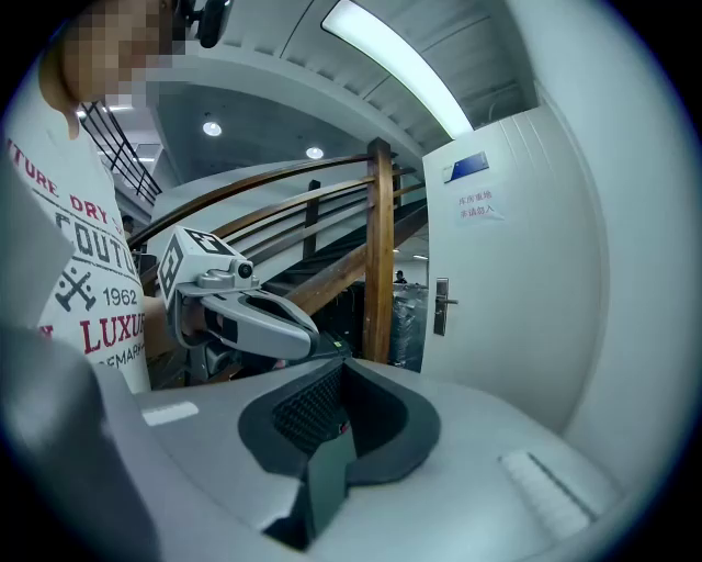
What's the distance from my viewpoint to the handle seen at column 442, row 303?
90.2 centimetres
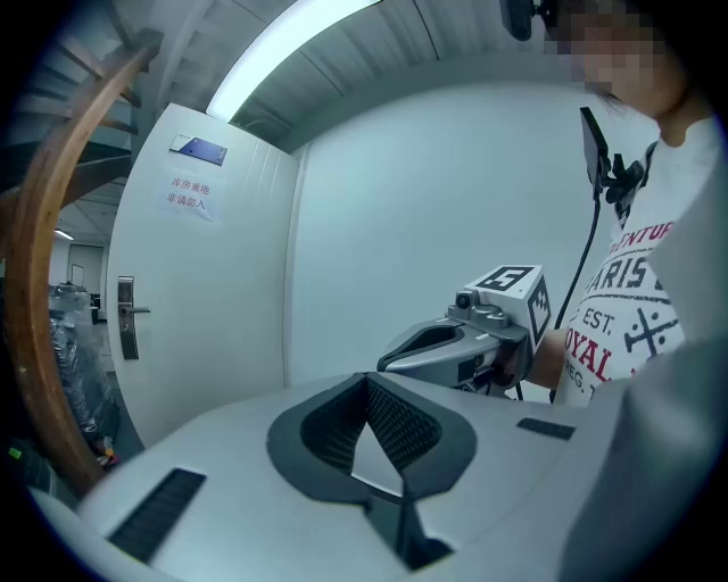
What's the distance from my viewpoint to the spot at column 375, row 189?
75.4 centimetres
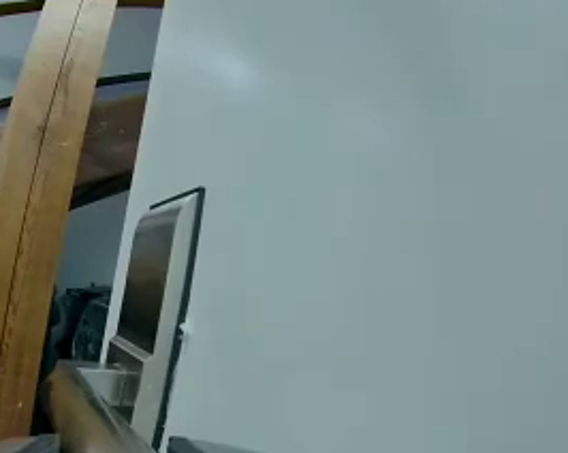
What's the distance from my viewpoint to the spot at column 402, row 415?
9.1 centimetres
